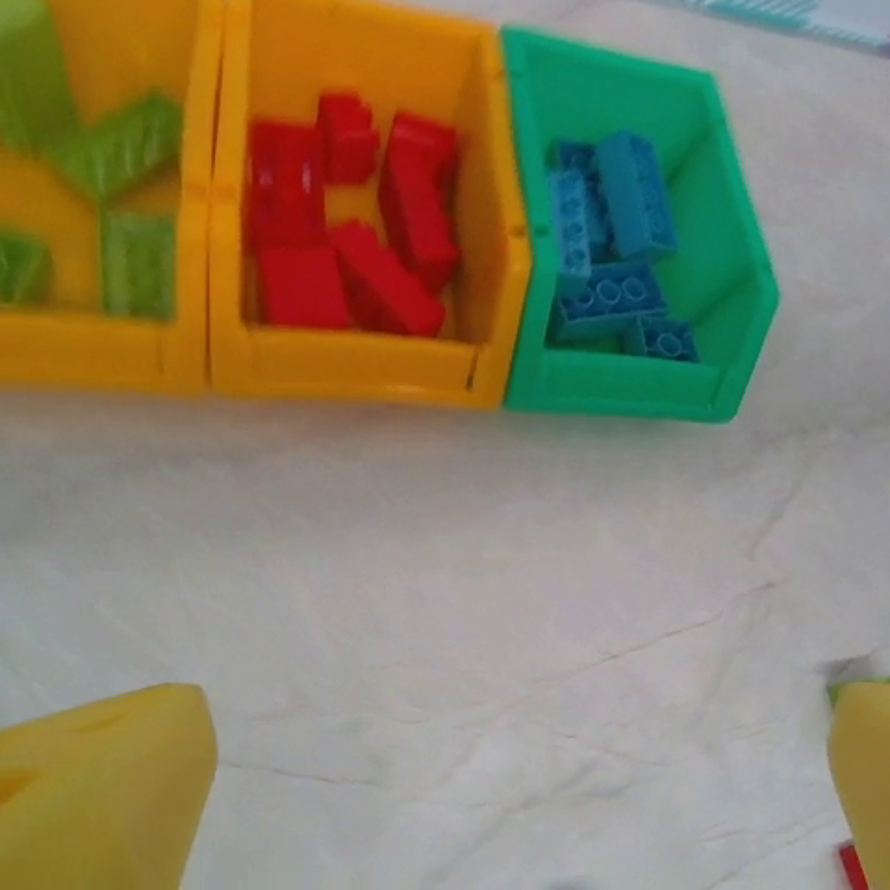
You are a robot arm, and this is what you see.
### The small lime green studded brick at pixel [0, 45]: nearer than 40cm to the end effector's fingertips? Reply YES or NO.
YES

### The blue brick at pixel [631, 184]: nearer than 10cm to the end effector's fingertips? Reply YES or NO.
NO

